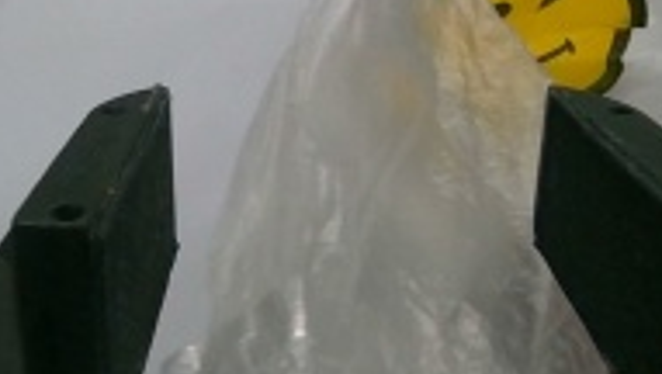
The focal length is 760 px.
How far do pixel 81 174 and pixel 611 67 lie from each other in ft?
0.812

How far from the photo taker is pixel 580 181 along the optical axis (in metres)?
0.094

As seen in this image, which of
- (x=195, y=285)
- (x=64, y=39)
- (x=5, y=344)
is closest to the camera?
(x=5, y=344)

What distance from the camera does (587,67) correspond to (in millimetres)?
280

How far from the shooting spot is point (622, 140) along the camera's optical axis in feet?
0.292

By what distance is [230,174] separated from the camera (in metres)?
0.239

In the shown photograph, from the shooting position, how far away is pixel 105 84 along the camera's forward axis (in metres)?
0.260

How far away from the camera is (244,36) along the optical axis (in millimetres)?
286

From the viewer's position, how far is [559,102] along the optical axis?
3.91 inches

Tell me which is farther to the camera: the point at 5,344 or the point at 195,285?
the point at 195,285

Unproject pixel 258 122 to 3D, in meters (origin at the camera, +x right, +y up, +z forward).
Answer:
(-0.023, 0.020, 0.235)

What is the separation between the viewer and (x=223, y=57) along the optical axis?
0.276 m

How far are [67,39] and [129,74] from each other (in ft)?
0.101

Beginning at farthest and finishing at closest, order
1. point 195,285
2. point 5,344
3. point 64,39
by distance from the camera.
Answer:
point 64,39 > point 195,285 > point 5,344

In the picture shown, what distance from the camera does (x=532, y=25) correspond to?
0.266m

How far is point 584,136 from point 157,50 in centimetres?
21.0

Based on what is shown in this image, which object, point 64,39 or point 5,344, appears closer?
point 5,344

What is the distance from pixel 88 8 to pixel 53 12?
0.044 ft

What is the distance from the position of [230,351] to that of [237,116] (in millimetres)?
91

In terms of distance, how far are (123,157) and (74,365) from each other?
0.072ft

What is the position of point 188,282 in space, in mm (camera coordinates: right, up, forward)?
(-40, -26, 214)

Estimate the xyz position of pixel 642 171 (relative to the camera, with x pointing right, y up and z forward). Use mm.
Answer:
(33, 2, 83)
